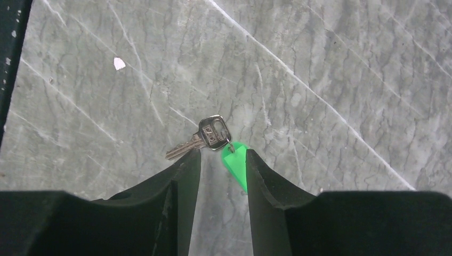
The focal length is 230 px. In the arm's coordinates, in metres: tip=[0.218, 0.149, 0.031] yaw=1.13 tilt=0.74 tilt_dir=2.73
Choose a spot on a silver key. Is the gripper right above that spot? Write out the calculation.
Silver key: at (212, 137)
Where the gripper would land: (223, 147)
Error right in the picture ≈ -0.008 m
Error up in the picture ≈ 0.007 m
Picture right, in the arm's axes = (cos(yaw), sin(yaw)) = (cos(1.13), sin(1.13)) = (0.427, 0.904)
Picture up, in the arm's axes = (-sin(yaw), cos(yaw)) = (-0.904, 0.427)
Move = error right · picture right + error up · picture up = -0.008 · (0.427, 0.904) + 0.007 · (-0.904, 0.427) = (-0.010, -0.004) m
Goal = tip + move = (0.218, 0.149) + (-0.010, -0.004) = (0.208, 0.145) m
Length of the move = √((-0.010)² + (-0.004)²) = 0.011 m
Lined up (within 0.02 m)? 0.011 < 0.02, so yes
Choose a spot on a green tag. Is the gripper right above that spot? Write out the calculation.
Green tag: at (234, 158)
Where the gripper would land: (223, 147)
Error right in the picture ≈ 0.008 m
Error up in the picture ≈ -0.008 m
Picture right, in the arm's axes = (cos(yaw), sin(yaw)) = (cos(1.13), sin(1.13)) = (0.427, 0.904)
Picture up, in the arm's axes = (-sin(yaw), cos(yaw)) = (-0.904, 0.427)
Move = error right · picture right + error up · picture up = 0.008 · (0.427, 0.904) + (-0.008) · (-0.904, 0.427) = (0.011, 0.004) m
Goal = tip + move = (0.218, 0.149) + (0.011, 0.004) = (0.229, 0.153) m
Length of the move = √(0.011² + 0.004²) = 0.012 m
Lined up (within 0.02 m)? 0.012 < 0.02, so yes
